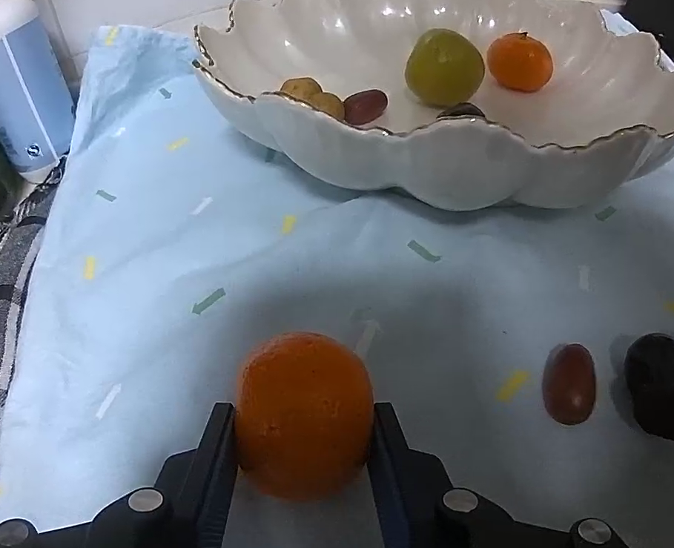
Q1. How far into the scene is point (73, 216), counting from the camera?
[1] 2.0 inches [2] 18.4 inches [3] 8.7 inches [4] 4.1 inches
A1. 3

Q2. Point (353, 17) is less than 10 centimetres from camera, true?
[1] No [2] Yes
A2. 1

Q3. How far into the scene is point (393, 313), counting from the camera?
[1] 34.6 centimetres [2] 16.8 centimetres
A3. 2

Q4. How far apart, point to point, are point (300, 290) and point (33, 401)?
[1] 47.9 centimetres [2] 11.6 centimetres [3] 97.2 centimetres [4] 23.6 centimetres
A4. 2

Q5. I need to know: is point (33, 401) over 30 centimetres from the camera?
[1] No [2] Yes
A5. 1

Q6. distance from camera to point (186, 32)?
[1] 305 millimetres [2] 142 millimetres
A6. 1

